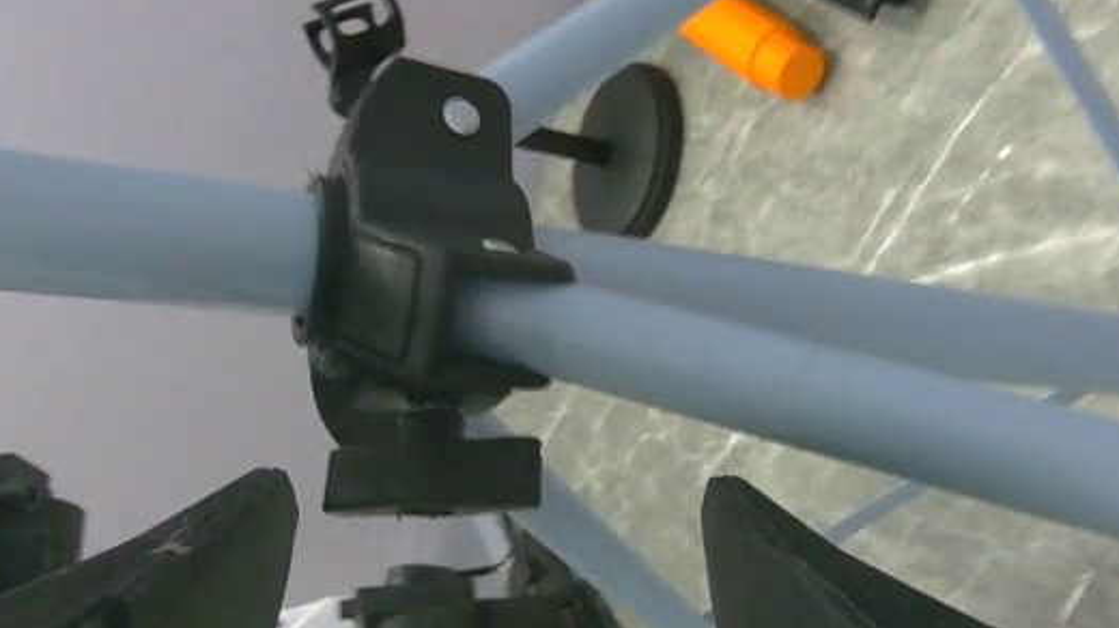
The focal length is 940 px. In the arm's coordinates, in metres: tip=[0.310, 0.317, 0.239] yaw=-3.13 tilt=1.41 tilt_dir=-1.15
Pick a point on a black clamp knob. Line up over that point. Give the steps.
Black clamp knob: pixel (433, 474)
Spot straight below the gripper: (495, 487)
Error right in the picture ≈ 0.012 m, after correcting for the viewing angle (in raw pixels, the point is left of the landing spot)
Error up in the picture ≈ -0.001 m
Picture right, in the arm's axes = (cos(yaw), sin(yaw)) = (cos(-3.13), sin(-3.13)) = (-1.000, -0.012)
Picture up, in the arm's axes = (-sin(yaw), cos(yaw)) = (0.012, -1.000)
Move = error right · picture right + error up · picture up = 0.012 · (-1.000, -0.012) + (-0.001) · (0.012, -1.000) = (-0.012, 0.001) m
Goal = tip + move = (0.310, 0.317) + (-0.012, 0.001) = (0.298, 0.318) m
Distance to move = √((-0.012)² + 0.001²) = 0.012 m
Lined up already (within 0.02 m)? 0.012 < 0.02, so yes
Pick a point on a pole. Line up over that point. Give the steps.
Pole: pixel (894, 405)
Spot straight below the gripper: (495, 487)
Error right in the picture ≈ 0.060 m
Error up in the picture ≈ 0.002 m
Picture right, in the arm's axes = (cos(yaw), sin(yaw)) = (cos(-3.13), sin(-3.13)) = (-1.000, -0.012)
Picture up, in the arm's axes = (-sin(yaw), cos(yaw)) = (0.012, -1.000)
Move = error right · picture right + error up · picture up = 0.060 · (-1.000, -0.012) + 0.002 · (0.012, -1.000) = (-0.060, -0.003) m
Goal = tip + move = (0.310, 0.317) + (-0.060, -0.003) = (0.250, 0.314) m
Distance to move = √((-0.060)² + (-0.003)²) = 0.060 m
Lined up already (within 0.02 m)? 0.060 ≥ 0.02, so no
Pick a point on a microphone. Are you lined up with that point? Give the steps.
Microphone: pixel (760, 46)
Spot straight below the gripper: (495, 487)
Error right in the picture ≈ -0.165 m, after correcting for the viewing angle (in raw pixels, the point is right of the landing spot)
Error up in the picture ≈ 0.231 m
Picture right, in the arm's axes = (cos(yaw), sin(yaw)) = (cos(-3.13), sin(-3.13)) = (-1.000, -0.012)
Picture up, in the arm's axes = (-sin(yaw), cos(yaw)) = (0.012, -1.000)
Move = error right · picture right + error up · picture up = -0.165 · (-1.000, -0.012) + 0.231 · (0.012, -1.000) = (0.168, -0.229) m
Goal = tip + move = (0.310, 0.317) + (0.168, -0.229) = (0.478, 0.088) m
Distance to move = √(0.168² + (-0.229)²) = 0.284 m
Lined up (within 0.02 m)? 0.284 ≥ 0.02, so no
